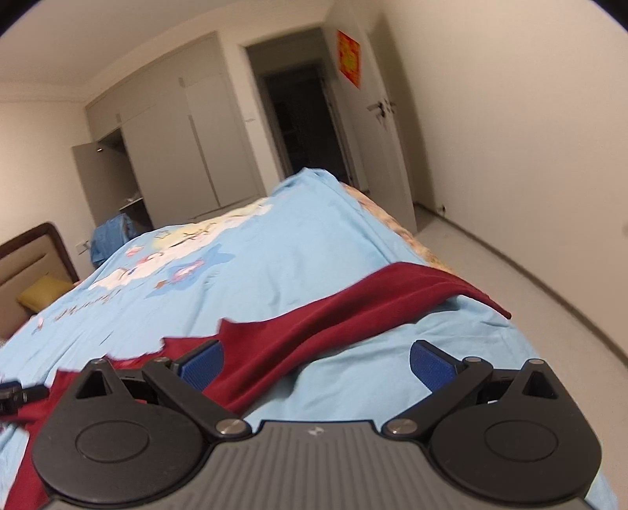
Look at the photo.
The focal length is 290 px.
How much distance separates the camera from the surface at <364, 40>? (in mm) 1570mm.
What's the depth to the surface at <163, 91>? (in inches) 88.6in.
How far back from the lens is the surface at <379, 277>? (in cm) 38.1cm.
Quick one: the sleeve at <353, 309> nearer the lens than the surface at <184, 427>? No.
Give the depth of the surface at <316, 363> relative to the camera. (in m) 0.318m.
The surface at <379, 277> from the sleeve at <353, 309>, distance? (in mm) 60mm.
